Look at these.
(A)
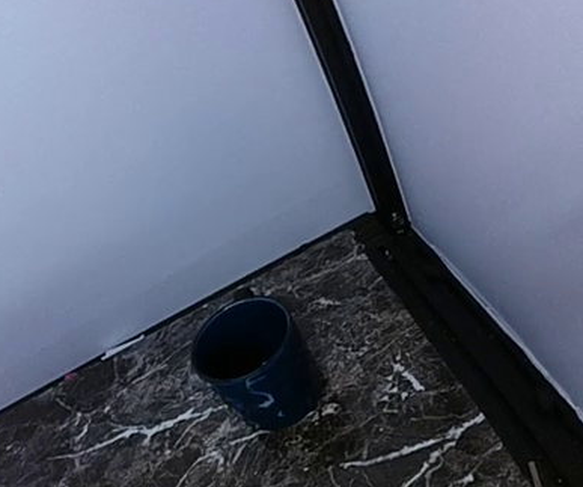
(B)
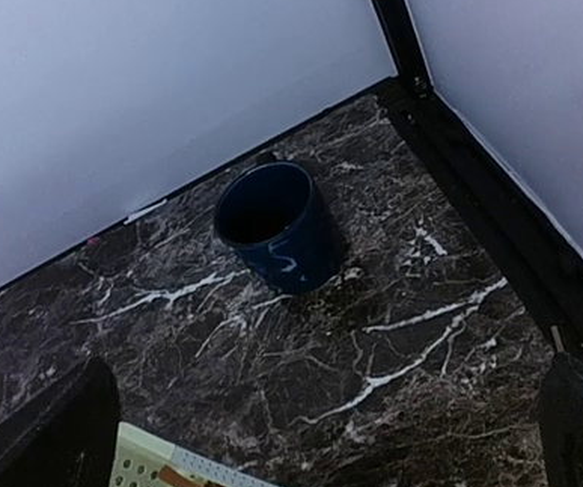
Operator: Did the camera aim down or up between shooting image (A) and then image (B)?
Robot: down
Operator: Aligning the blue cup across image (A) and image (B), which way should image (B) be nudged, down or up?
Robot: down
